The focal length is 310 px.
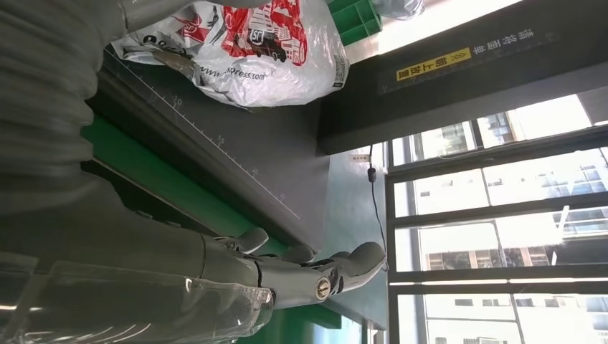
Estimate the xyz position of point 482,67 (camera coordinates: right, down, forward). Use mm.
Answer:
(211, -127, 359)

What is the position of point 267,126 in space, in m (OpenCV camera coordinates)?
(-0.038, -0.053, 0.332)

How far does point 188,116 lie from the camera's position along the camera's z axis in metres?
0.242

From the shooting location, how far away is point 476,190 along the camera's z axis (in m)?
2.778

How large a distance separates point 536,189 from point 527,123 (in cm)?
69.1

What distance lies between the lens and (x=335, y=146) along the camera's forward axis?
43.4cm

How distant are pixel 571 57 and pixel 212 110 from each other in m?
0.361

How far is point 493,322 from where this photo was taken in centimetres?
220.7

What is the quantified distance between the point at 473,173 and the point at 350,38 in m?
2.710

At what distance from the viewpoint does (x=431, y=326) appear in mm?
2341

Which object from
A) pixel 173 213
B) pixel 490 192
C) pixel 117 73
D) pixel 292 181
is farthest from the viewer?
pixel 490 192

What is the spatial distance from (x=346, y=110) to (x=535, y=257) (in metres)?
2.668

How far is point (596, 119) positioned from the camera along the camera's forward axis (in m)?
2.448

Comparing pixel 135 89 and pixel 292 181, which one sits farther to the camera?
pixel 292 181

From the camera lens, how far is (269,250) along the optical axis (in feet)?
1.161

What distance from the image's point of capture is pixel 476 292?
2303mm

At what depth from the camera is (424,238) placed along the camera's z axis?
273.8 centimetres

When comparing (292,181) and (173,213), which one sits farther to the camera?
(292,181)

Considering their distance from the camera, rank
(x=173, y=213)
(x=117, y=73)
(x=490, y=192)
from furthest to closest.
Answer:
(x=490, y=192) → (x=173, y=213) → (x=117, y=73)

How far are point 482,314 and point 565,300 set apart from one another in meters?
0.534

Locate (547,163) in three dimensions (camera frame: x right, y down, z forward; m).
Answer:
(2.145, -0.108, 2.680)

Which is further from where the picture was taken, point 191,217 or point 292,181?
point 292,181

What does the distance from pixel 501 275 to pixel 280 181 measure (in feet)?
8.443
